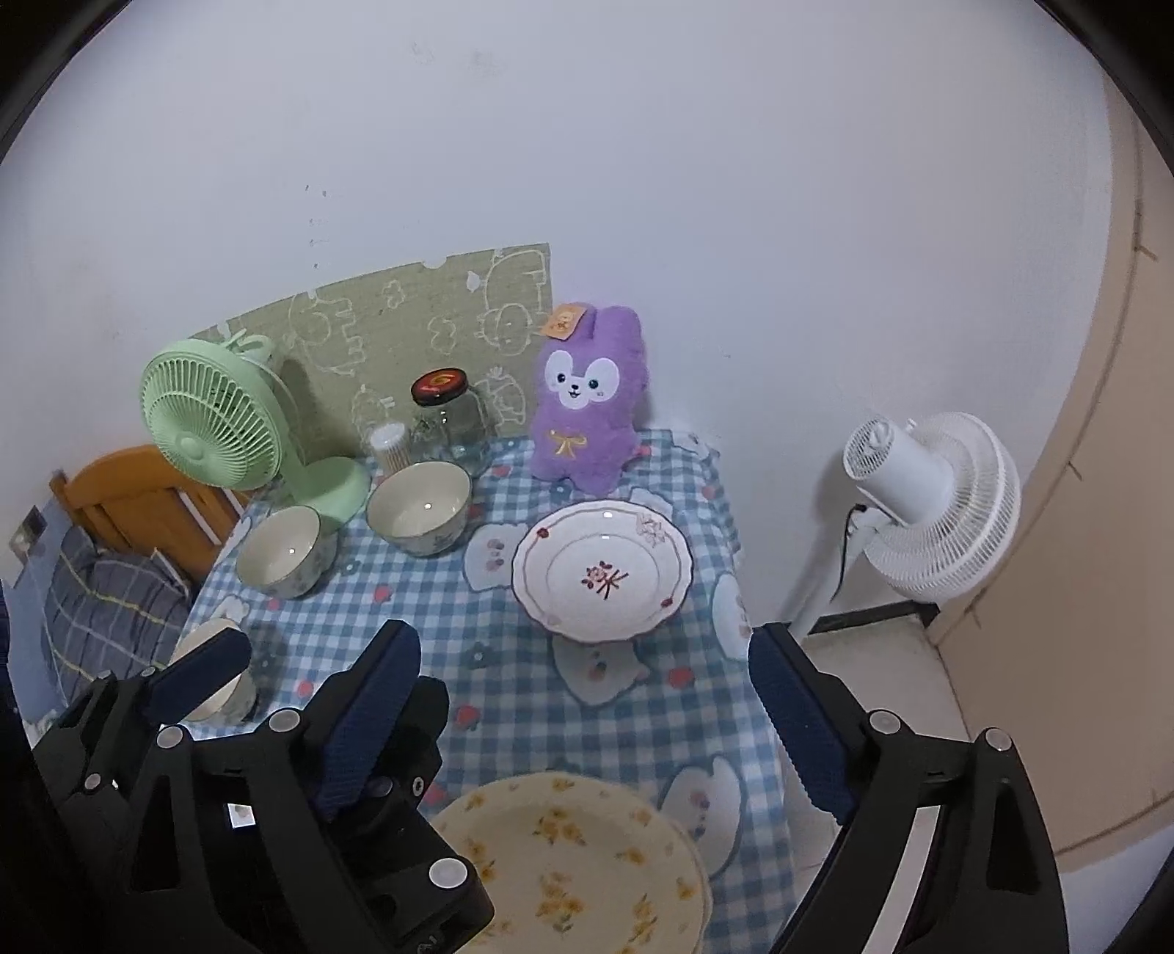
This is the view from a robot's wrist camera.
[request] In the camera's view, should the gripper head right or left to get from the white fan at [939, 481] to the plush at [593, 376]?
[reply] Left
[request] From the camera's view, does putting your hand on the right side of the white fan at [939, 481] and pushing move the white fan at [939, 481] toward the plush at [593, 376]?
[reply] Yes
